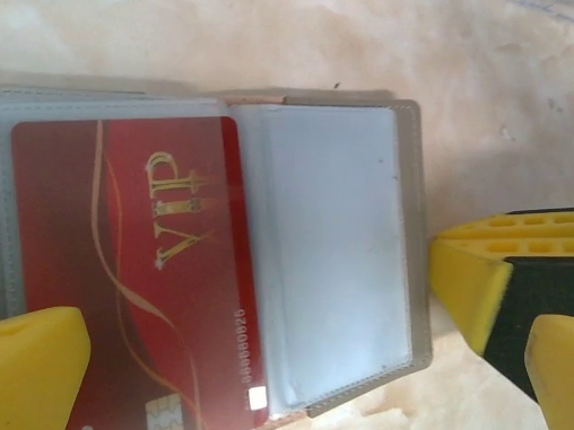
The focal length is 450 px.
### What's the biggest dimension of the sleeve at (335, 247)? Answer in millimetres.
105

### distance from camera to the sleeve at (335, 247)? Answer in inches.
5.8

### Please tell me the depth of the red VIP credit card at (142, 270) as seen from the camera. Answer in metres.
0.112

